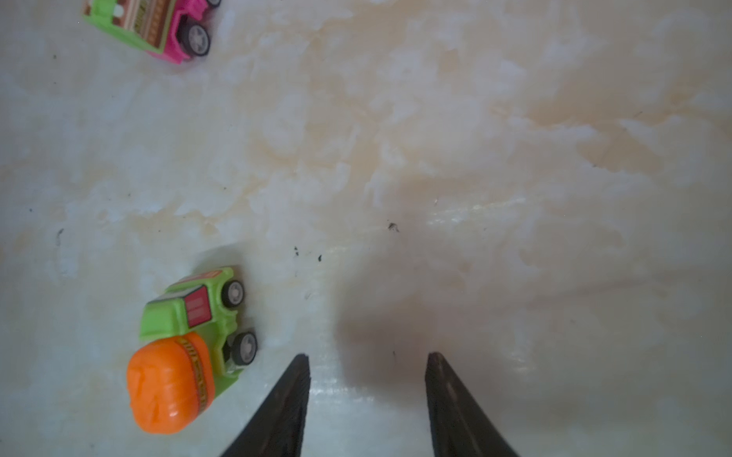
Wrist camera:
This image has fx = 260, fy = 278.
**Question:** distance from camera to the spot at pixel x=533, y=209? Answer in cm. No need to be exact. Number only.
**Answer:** 10

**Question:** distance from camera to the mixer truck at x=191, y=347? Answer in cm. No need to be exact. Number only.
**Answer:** 10

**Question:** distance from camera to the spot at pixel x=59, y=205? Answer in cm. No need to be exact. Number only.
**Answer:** 14

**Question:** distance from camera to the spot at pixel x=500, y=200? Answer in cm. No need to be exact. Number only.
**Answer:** 11

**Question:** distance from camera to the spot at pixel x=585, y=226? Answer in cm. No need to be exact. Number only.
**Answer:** 10

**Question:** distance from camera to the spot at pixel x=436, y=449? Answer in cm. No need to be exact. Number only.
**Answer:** 9

